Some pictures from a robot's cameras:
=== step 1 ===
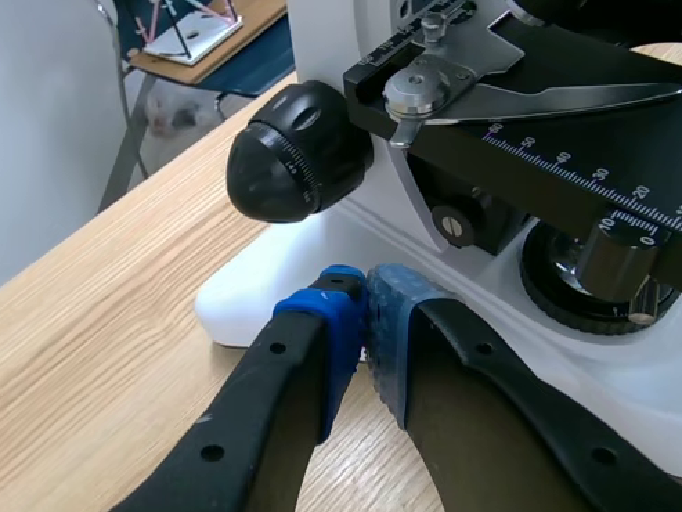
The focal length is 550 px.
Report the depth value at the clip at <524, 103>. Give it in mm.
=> Seen from the camera, the clip at <524, 103> lies at a depth of 152 mm.
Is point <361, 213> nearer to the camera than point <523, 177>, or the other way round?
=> Of point <523, 177> and point <361, 213>, the lower depth value goes to point <523, 177>.
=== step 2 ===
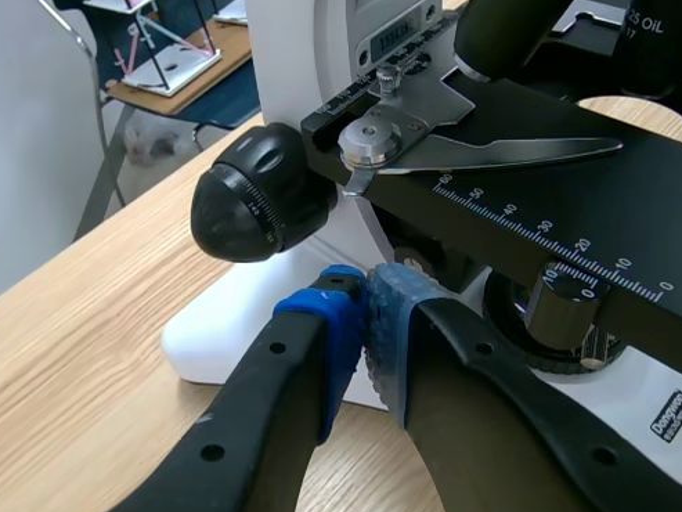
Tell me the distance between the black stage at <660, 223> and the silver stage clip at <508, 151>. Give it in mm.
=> Between the black stage at <660, 223> and the silver stage clip at <508, 151>, the distance is 43 mm.
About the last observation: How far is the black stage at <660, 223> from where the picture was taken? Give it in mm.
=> The camera sees the black stage at <660, 223> at a depth of 133 mm.
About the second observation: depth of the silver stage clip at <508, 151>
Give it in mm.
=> The camera is separated from the silver stage clip at <508, 151> by 155 mm.
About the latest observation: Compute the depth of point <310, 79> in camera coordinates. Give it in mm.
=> The camera sees point <310, 79> at a depth of 215 mm.
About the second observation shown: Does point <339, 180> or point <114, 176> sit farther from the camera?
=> Of point <339, 180> and point <114, 176>, the one with the larger depth is point <114, 176>.
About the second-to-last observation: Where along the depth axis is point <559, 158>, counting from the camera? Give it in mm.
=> The picture puts point <559, 158> at a depth of 139 mm.
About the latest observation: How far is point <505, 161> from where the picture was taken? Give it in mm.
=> In camera coordinates, point <505, 161> has a depth of 152 mm.
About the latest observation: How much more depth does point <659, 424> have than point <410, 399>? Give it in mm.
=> The distance from the camera to point <659, 424> minus the distance to point <410, 399> comes out to 118 mm.
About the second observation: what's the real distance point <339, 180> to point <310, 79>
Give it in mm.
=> Taking depth into account, point <339, 180> and point <310, 79> are 58 mm apart.
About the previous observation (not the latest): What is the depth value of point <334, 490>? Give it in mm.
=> The distance from the camera to point <334, 490> comes out to 276 mm.
